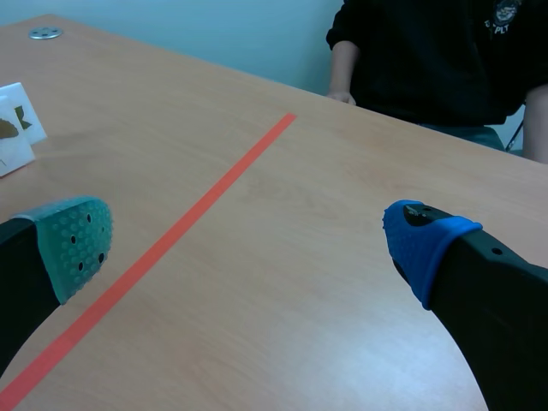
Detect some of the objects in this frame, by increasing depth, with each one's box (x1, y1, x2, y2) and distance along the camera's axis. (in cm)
- red tape strip: [0, 114, 296, 411], 31.6 cm
- white card: [0, 96, 34, 177], 46.2 cm
- white card: [0, 83, 46, 145], 50.9 cm

